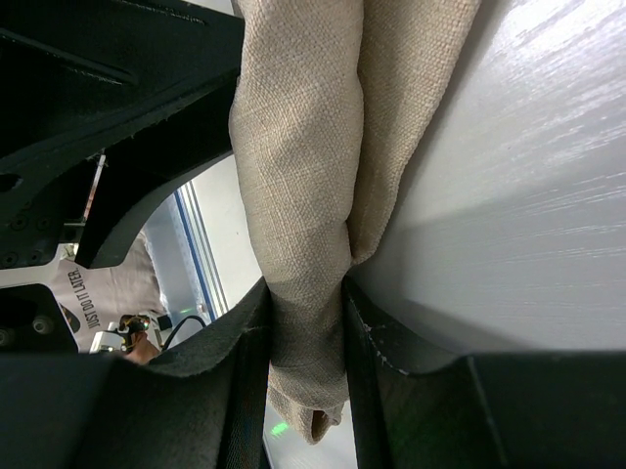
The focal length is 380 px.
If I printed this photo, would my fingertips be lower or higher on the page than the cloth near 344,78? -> lower
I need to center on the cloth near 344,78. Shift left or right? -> right
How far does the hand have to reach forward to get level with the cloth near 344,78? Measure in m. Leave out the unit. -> 0.010
